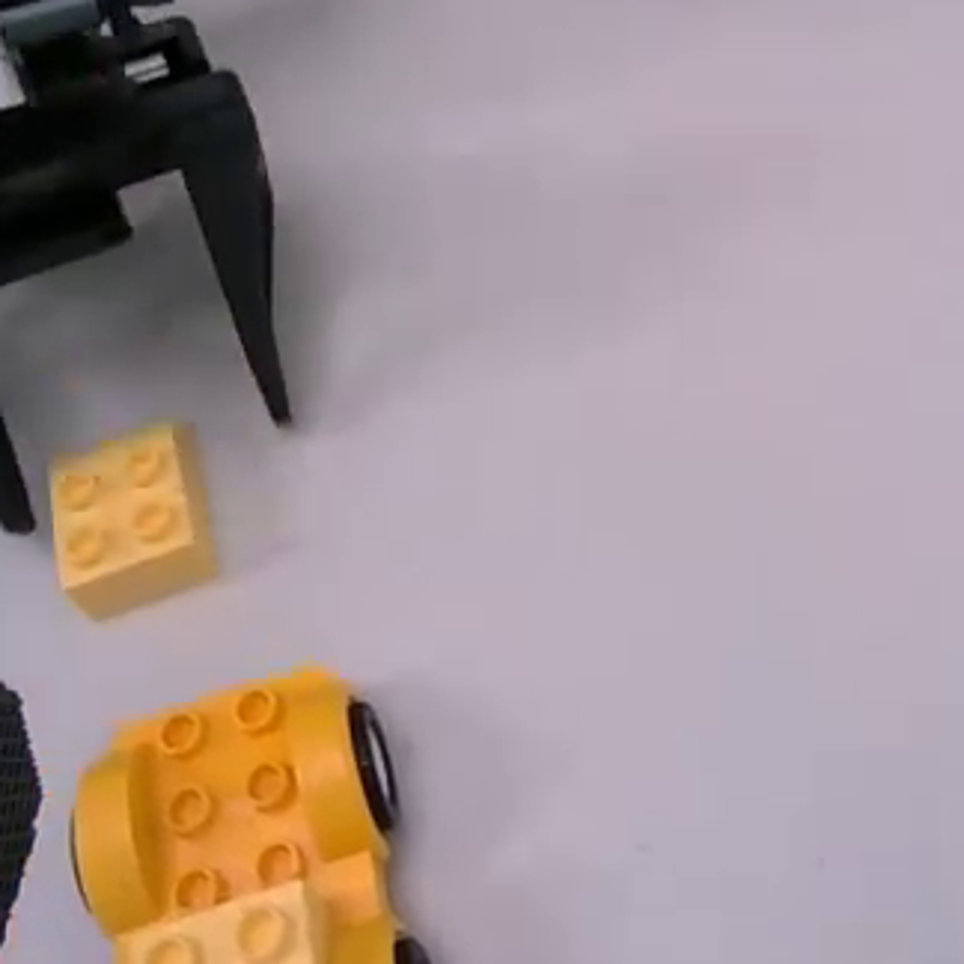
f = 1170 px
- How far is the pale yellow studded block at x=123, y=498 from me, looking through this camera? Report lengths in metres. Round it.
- I'd say 0.28 m.
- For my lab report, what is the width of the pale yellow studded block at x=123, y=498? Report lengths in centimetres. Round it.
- About 3 cm, judging by the image.
